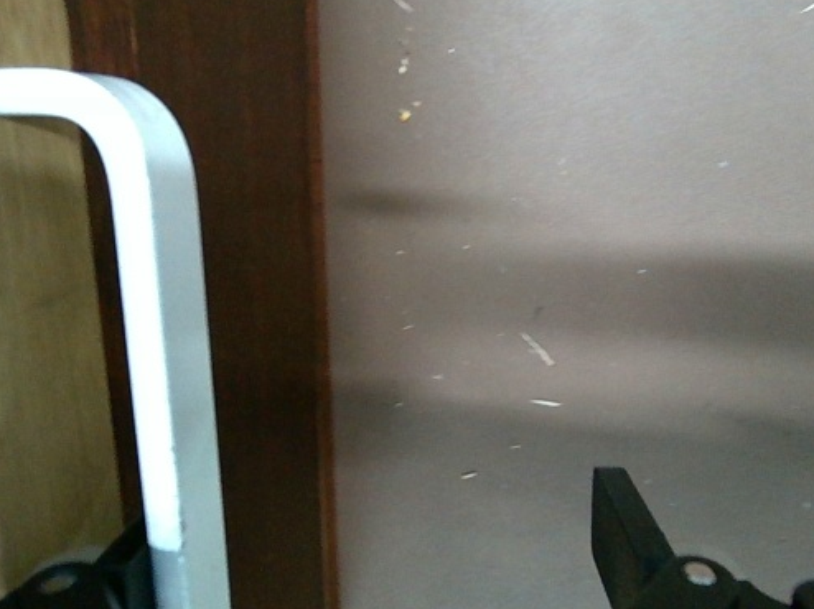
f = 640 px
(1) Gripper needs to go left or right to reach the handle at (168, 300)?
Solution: Left.
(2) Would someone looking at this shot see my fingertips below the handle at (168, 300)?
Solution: Yes.
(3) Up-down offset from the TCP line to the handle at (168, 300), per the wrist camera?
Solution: Up 57 millimeters.
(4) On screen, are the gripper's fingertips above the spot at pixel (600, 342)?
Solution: No.
